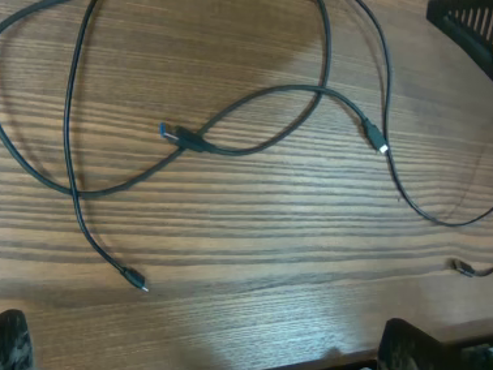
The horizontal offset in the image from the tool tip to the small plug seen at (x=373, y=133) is 6 in to the right.
